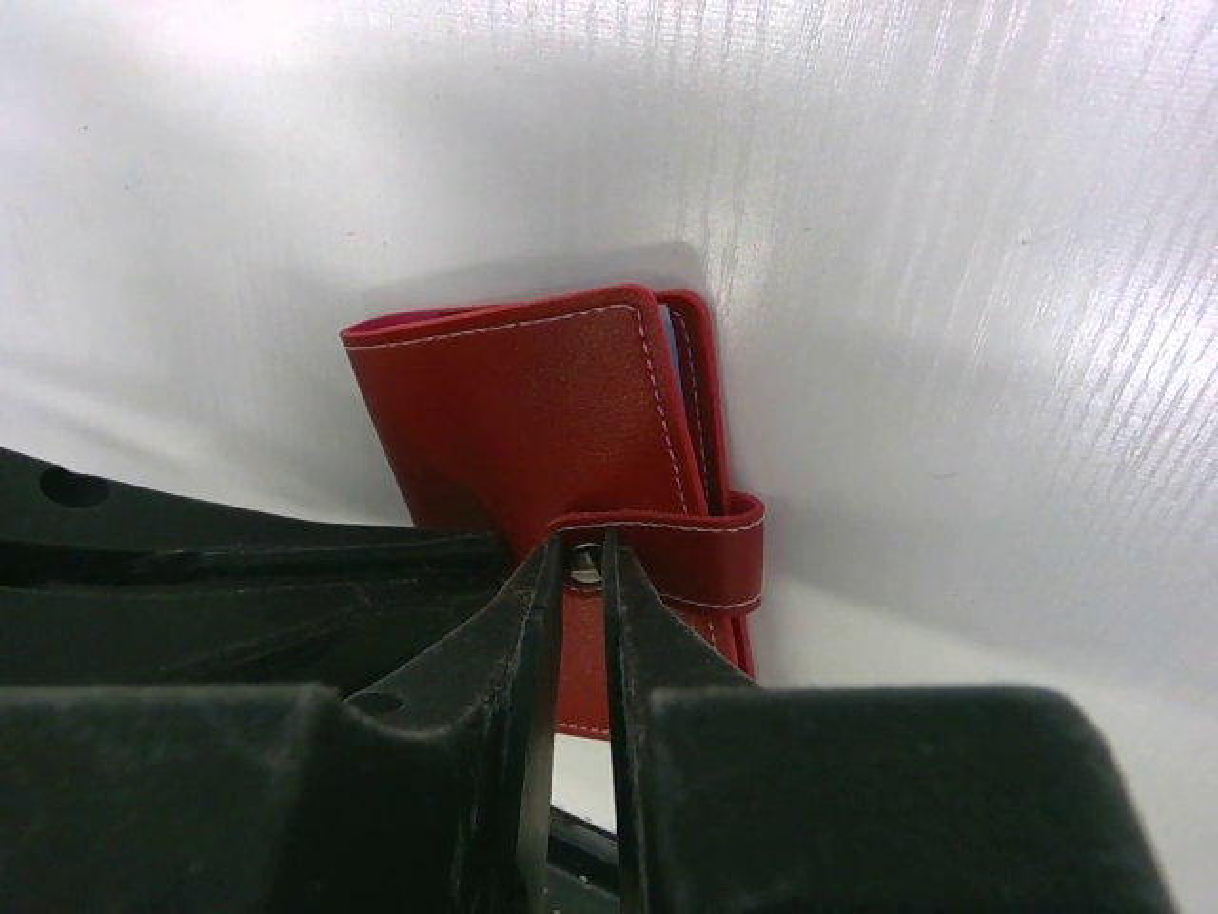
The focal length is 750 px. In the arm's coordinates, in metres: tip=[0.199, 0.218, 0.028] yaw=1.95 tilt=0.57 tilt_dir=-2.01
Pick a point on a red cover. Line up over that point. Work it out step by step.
Red cover: pixel (530, 419)
Where the gripper would land: (592, 549)
Gap right in the image ≈ -0.014 m
Gap up in the image ≈ 0.025 m
Image right, in the arm's axes = (cos(yaw), sin(yaw)) = (cos(1.95), sin(1.95)) = (-0.370, 0.929)
Image up, in the arm's axes = (-sin(yaw), cos(yaw)) = (-0.929, -0.370)
Move = gap right × image right + gap up × image up = -0.014 × (-0.370, 0.929) + 0.025 × (-0.929, -0.370) = (-0.018, -0.022) m
Target = tip + move = (0.199, 0.218) + (-0.018, -0.022) = (0.181, 0.196) m
Length of the move = √((-0.018)² + (-0.022)²) = 0.028 m
Already lined up (within 0.02 m)? 0.028 ≥ 0.02, so no
